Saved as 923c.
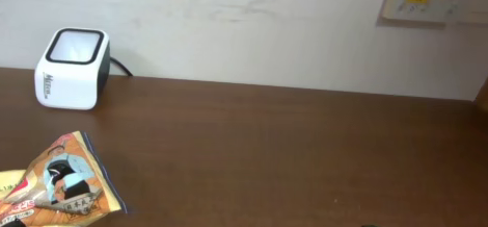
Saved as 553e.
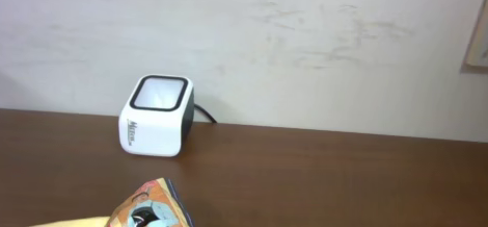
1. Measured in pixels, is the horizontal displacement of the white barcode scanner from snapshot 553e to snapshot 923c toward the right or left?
left
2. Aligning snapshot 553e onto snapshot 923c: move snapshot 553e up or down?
up
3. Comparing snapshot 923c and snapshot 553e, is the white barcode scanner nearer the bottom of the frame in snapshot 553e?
yes
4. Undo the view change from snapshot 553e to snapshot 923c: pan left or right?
left
